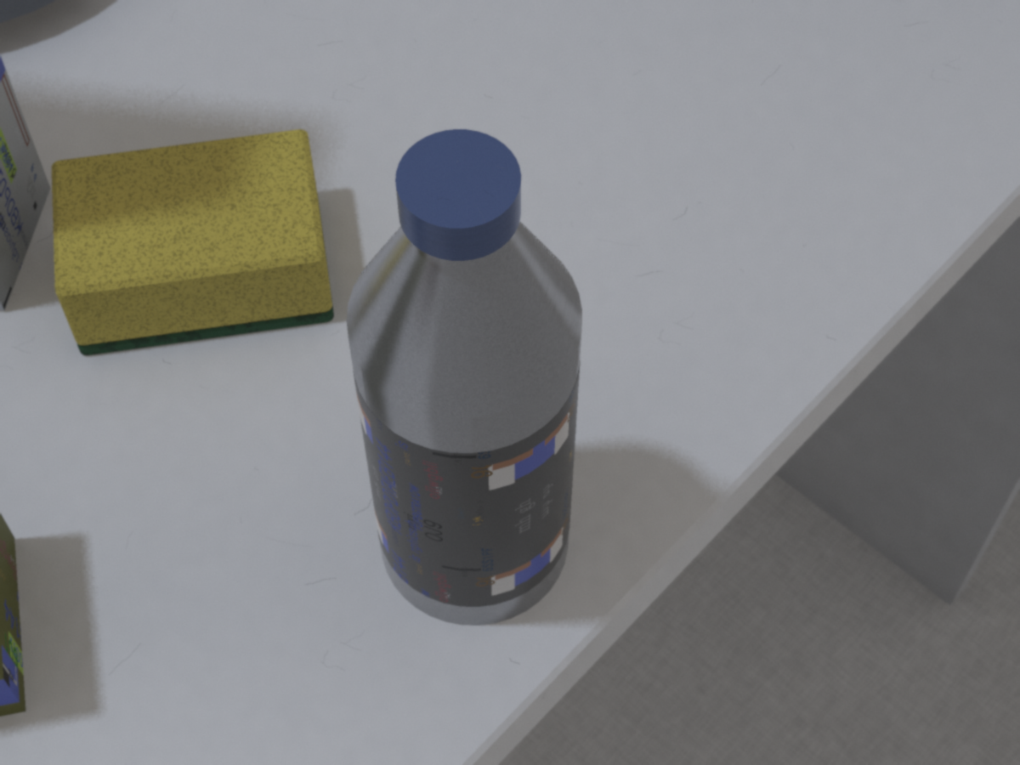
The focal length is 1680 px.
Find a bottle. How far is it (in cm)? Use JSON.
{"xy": [467, 387], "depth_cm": 42.9}
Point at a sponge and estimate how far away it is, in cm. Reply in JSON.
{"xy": [189, 242], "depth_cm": 57.9}
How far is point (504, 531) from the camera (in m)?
0.49
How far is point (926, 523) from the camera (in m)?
1.30
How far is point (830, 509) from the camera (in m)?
1.39
